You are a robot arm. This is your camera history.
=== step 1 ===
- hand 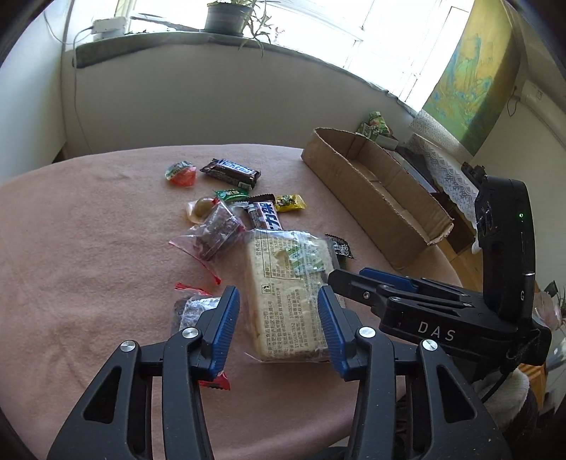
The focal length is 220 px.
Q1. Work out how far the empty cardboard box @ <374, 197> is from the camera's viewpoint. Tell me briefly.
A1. Somewhere near 9.9 in.

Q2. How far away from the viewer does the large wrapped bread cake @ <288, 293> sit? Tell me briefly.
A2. 6.3 in or so.

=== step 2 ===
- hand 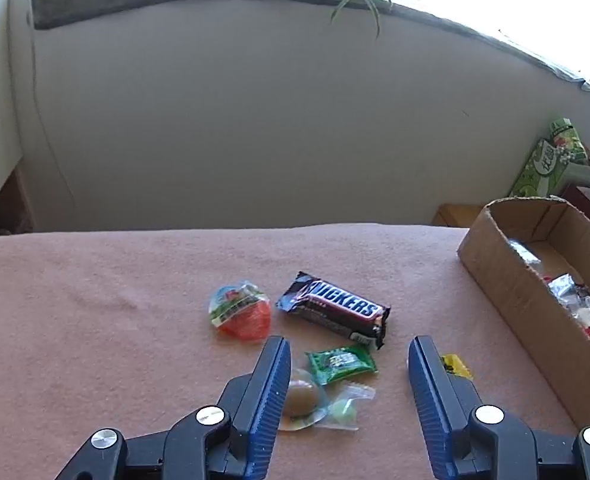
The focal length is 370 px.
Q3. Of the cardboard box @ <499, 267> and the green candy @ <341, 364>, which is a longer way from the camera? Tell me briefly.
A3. The cardboard box is the more distant one.

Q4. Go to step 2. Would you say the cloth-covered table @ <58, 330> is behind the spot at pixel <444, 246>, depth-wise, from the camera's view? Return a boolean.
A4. False

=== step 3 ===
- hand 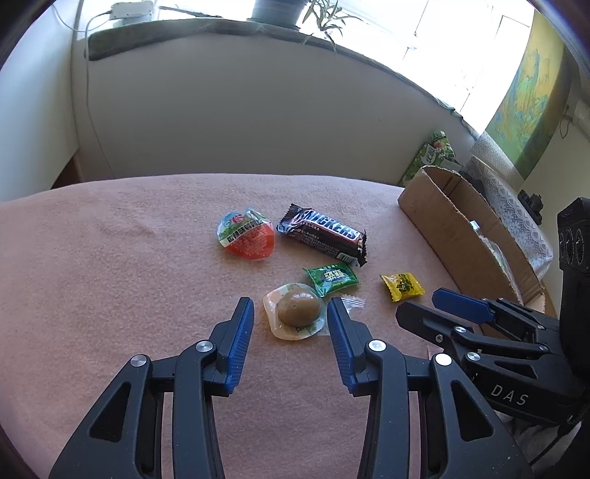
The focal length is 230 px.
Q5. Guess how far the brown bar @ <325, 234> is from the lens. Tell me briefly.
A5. Its depth is about 7.0 in.

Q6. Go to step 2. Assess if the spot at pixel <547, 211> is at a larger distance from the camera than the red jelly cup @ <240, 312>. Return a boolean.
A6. True

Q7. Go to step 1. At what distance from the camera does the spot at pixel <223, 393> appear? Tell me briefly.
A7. The spot at pixel <223, 393> sits about 4.9 in away.

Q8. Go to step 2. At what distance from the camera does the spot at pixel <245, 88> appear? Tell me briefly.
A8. The spot at pixel <245, 88> sits about 23.0 in away.

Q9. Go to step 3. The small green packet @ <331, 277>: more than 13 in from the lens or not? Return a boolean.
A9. False

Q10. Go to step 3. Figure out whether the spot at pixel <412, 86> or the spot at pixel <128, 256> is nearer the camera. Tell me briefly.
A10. The spot at pixel <128, 256>, it seems.

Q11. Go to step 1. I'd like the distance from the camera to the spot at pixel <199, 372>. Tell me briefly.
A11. Around 2.5 in.

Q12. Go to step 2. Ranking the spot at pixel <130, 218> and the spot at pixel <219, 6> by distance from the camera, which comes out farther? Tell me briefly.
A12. The spot at pixel <130, 218> is the farther one.

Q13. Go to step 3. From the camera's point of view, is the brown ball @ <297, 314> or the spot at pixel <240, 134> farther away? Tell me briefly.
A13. The spot at pixel <240, 134> is deeper.

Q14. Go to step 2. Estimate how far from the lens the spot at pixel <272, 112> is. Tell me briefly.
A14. Around 24.6 in.

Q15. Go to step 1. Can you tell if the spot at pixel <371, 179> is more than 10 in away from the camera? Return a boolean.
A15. True

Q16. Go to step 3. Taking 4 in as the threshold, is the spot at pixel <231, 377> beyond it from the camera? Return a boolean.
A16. False

